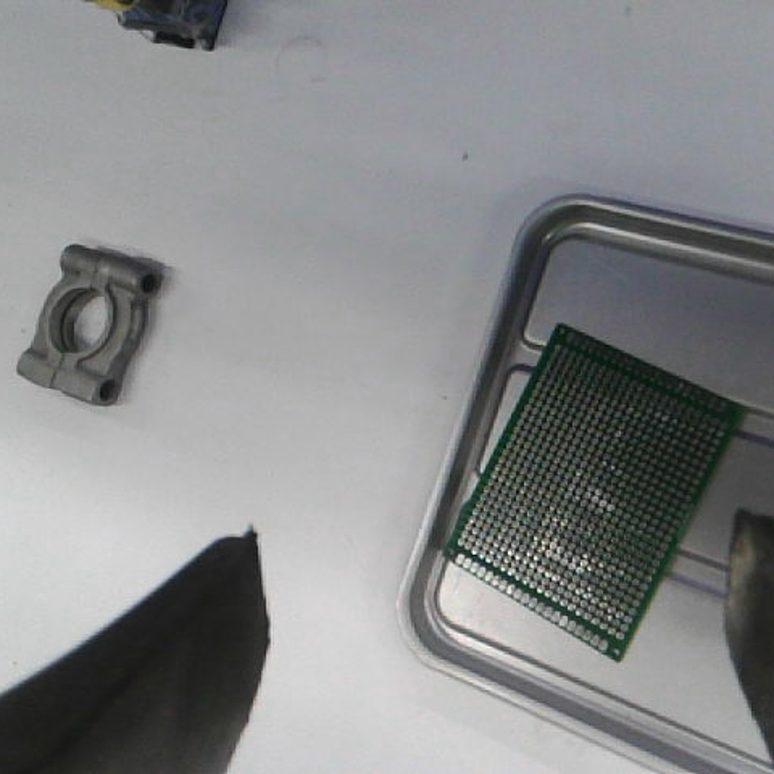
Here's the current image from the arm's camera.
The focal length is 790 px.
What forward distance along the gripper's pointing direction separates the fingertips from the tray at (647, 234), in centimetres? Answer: 12.5 centimetres.
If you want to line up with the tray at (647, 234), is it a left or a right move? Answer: Right.
